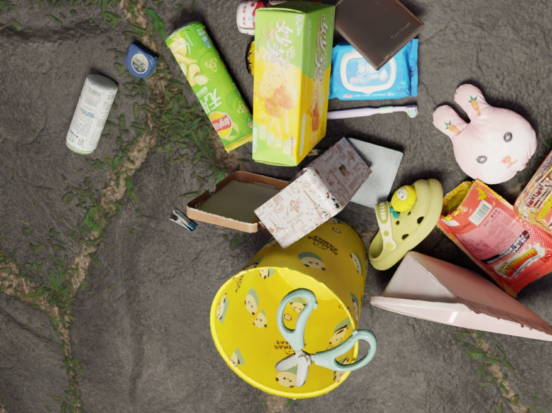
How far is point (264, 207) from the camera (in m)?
0.875
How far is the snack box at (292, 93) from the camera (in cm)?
82.6
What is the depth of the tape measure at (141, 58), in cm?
102.6
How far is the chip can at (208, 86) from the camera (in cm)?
97.8
